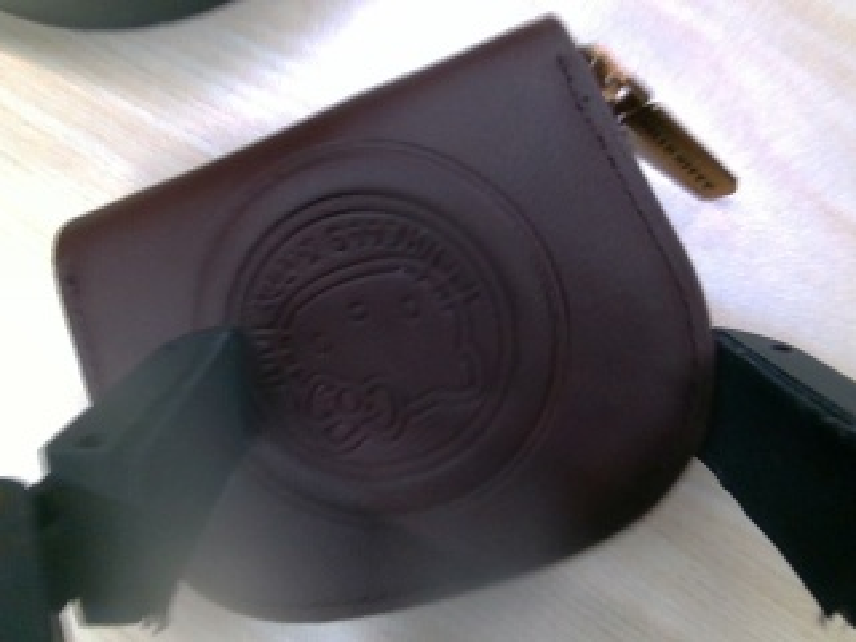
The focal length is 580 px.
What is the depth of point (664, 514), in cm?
12.4
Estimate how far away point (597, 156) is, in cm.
9.0
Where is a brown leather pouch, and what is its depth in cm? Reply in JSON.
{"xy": [432, 247], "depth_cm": 9.5}
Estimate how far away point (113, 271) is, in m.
0.104
